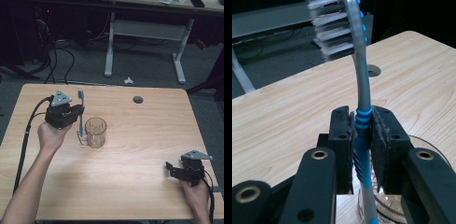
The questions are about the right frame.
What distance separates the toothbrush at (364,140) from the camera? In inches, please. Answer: 4.0 in.
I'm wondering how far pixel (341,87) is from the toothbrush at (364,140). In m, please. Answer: 0.312 m.
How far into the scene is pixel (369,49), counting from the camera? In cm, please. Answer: 51.2 cm.
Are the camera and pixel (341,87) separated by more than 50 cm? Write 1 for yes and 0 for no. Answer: 0
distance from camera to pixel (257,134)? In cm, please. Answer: 31.6 cm.
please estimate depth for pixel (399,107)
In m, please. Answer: 0.369 m.
